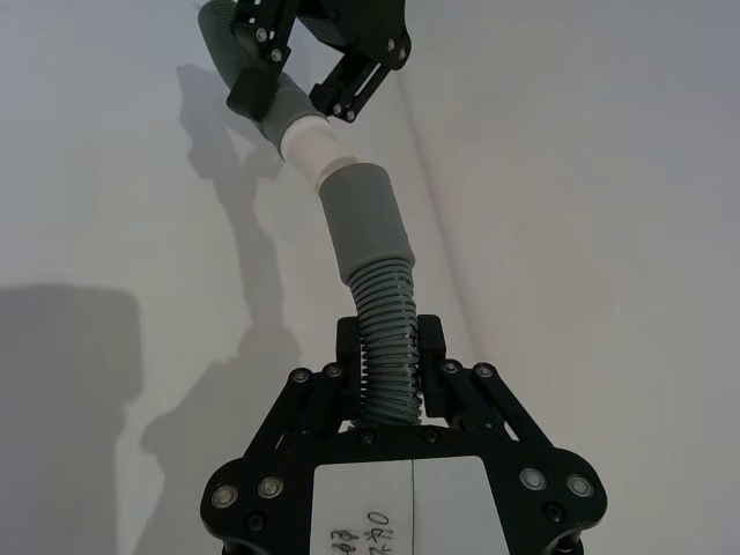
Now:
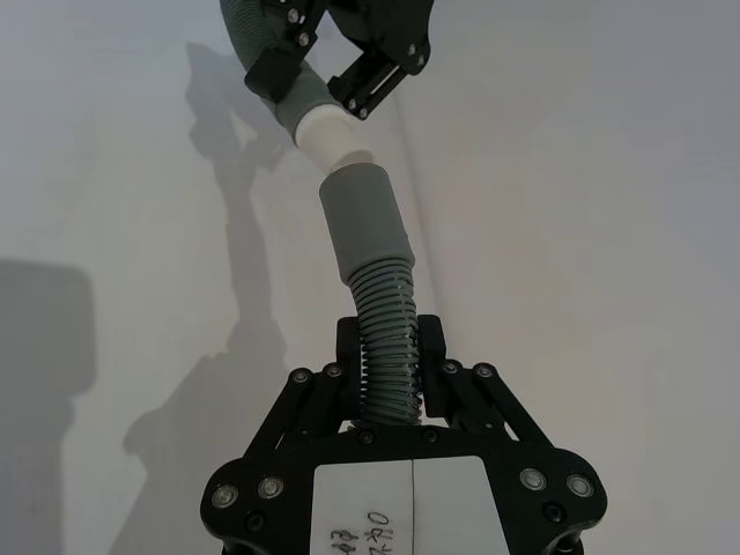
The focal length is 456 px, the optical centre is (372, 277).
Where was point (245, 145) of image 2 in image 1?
[244, 158]
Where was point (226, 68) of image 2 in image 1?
[218, 85]
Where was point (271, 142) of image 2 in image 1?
[269, 152]
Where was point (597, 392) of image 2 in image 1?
[624, 370]
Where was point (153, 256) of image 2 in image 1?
[161, 278]
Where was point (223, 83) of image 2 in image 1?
[217, 100]
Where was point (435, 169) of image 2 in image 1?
[442, 157]
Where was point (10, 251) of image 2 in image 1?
[25, 289]
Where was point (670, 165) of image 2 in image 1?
[683, 130]
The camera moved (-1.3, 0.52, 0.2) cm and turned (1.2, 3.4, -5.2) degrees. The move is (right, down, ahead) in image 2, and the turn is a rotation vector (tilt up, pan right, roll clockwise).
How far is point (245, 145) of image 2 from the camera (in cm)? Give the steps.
Match in image 1: (244, 158)
Lens distortion: small
With the camera's turn undone = (244, 158) rotated by (-1.2, -3.4, 5.2) degrees = (226, 154)
Disparity in x = 226 - 245 = -19 px
Pixels from centre = 226 - 372 = -146 px
Depth = (focal length * move right - pixels from centre * move ahead) / disparity = (456 * (-1.3) - (-146) * 0.2) / (-19) = (-592.8 - (-29.2)) / (-19) = -563.6 / (-19) = 29.7 cm
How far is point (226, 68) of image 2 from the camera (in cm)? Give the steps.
Match in image 1: (218, 85)
Lens distortion: small
With the camera's turn undone = (218, 85) rotated by (-1.2, -3.4, 5.2) degrees = (207, 78)
Disparity in x = 207 - 226 = -19 px
Pixels from centre = 207 - 372 = -165 px
Depth = (focal length * move right - pixels from centre * move ahead) / disparity = (456 * (-1.3) - (-165) * 0.2) / (-19) = (-592.8 - (-33)) / (-19) = -559.8 / (-19) = 29.5 cm
